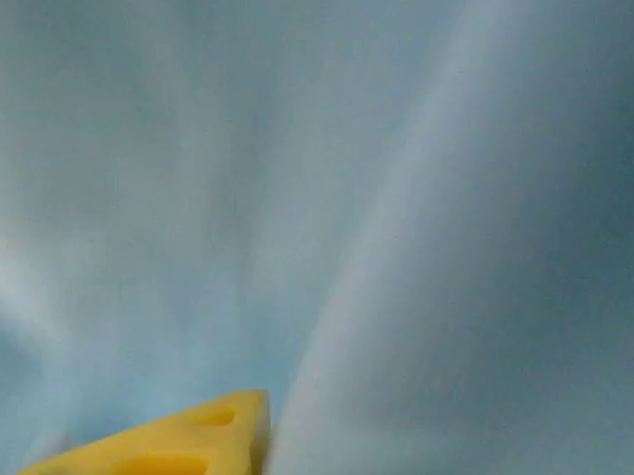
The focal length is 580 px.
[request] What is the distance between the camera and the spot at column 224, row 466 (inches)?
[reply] 2.7
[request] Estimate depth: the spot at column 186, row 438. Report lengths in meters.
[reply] 0.074
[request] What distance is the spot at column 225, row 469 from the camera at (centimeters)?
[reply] 6.7
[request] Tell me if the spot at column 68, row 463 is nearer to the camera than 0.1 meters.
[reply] yep
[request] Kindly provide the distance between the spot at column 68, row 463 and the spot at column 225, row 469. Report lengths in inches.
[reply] 0.7
